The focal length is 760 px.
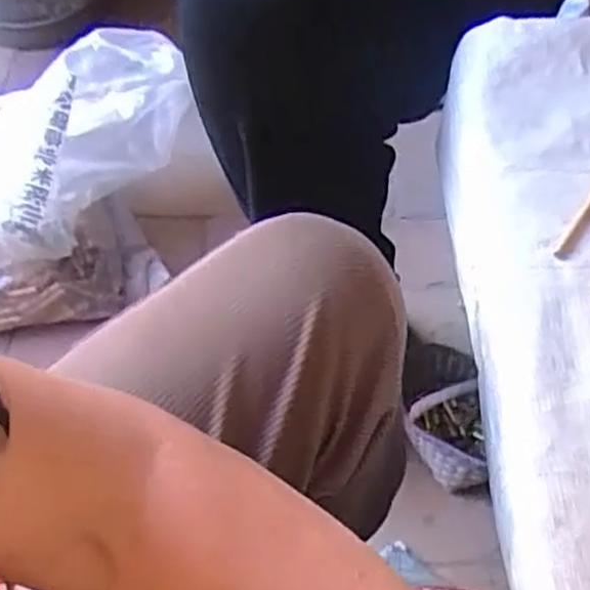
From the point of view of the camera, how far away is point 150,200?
1020 mm

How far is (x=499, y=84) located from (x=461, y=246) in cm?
13.0

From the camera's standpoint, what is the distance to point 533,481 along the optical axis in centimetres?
37.9

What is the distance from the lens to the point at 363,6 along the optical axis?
2.282 ft

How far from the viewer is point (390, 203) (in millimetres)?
1012

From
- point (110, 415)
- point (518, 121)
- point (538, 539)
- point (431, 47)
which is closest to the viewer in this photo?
point (110, 415)

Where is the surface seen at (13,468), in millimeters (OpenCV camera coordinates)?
(-86, 54, 232)

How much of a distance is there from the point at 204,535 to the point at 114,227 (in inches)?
30.98

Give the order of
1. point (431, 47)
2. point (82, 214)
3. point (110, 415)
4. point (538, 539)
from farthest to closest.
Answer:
1. point (82, 214)
2. point (431, 47)
3. point (538, 539)
4. point (110, 415)

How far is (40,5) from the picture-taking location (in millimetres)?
1151

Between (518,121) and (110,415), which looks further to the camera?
(518,121)

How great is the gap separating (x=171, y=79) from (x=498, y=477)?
663 mm

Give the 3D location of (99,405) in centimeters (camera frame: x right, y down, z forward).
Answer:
(-6.8, 3.9, 26.7)

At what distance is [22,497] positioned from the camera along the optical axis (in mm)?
240

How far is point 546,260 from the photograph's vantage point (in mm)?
462

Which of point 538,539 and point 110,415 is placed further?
point 538,539

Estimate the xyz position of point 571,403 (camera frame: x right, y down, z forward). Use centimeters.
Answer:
(14.8, 5.8, 40.1)

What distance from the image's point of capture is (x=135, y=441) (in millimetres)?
262

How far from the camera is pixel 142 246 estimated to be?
1.031 metres

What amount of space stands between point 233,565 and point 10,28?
114.3cm

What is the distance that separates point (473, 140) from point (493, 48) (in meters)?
0.102

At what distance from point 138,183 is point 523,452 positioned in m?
0.706
